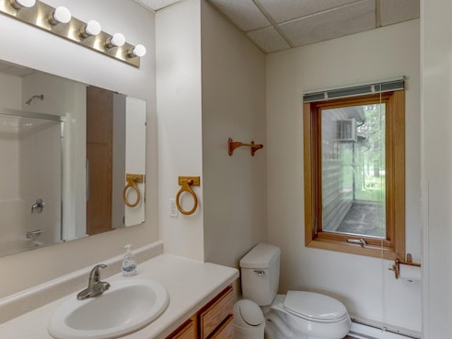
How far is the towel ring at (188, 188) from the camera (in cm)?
171.7
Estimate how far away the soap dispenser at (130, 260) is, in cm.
151.8
